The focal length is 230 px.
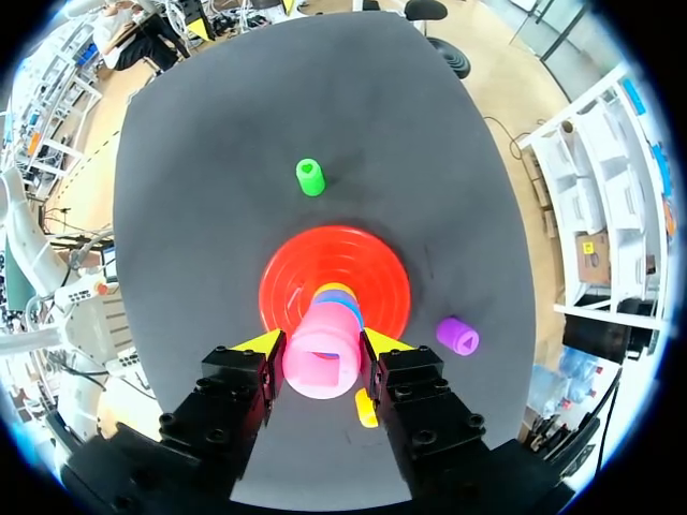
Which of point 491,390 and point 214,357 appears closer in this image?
point 214,357

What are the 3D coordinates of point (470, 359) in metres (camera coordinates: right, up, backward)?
(0.193, -0.151, -0.242)

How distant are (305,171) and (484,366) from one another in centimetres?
35.1

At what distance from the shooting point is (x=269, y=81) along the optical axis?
0.910 ft

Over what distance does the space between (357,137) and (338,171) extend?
0.055 meters

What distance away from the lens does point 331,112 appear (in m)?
0.269

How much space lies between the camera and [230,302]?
0.261 meters

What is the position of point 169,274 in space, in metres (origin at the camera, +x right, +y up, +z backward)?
(-0.233, -0.034, -0.267)

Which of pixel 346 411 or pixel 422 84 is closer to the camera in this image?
pixel 346 411

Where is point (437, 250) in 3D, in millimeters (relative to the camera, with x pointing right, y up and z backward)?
(129, 0, -254)

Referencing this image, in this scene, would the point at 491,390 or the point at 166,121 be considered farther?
the point at 166,121

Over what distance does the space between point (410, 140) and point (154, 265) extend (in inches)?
16.20

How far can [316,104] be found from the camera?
271 millimetres

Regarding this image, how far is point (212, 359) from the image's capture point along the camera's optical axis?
7.3cm

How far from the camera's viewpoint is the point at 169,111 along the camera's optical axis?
28.5cm

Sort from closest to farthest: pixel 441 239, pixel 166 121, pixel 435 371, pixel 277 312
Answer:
pixel 435 371 → pixel 277 312 → pixel 441 239 → pixel 166 121

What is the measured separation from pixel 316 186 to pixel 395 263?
0.389 ft

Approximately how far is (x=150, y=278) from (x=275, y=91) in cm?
34.4

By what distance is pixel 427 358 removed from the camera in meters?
0.077

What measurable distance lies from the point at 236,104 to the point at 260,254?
0.241 metres

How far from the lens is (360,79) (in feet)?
0.888

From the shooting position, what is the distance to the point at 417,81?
26.7 centimetres

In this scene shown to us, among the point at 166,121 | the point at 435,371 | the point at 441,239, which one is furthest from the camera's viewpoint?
the point at 166,121
